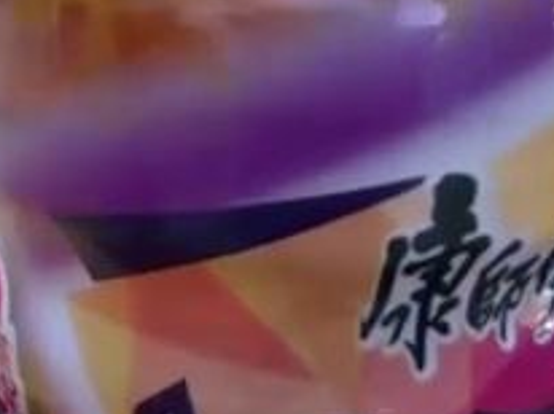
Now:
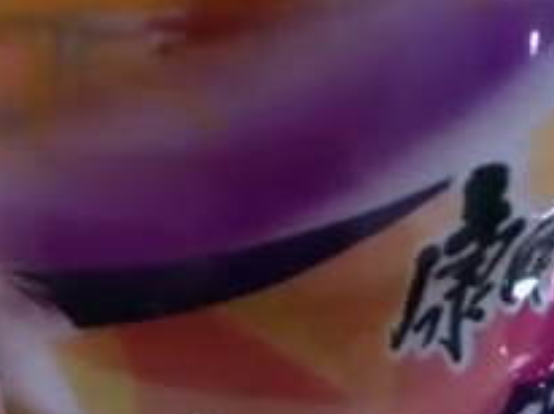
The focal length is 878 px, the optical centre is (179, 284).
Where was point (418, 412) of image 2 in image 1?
moved
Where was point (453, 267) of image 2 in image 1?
on the gripper
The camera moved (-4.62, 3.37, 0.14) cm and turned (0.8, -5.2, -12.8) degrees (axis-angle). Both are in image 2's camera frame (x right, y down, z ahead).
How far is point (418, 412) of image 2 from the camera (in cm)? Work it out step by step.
Same point in image 1: it moved, so can't triangulate
Estimated depth ≈ 6.7 cm
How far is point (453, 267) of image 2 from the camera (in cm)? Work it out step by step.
Same point in image 1: it moves with the camera, so can't triangulate
Estimated depth ≈ 6.1 cm
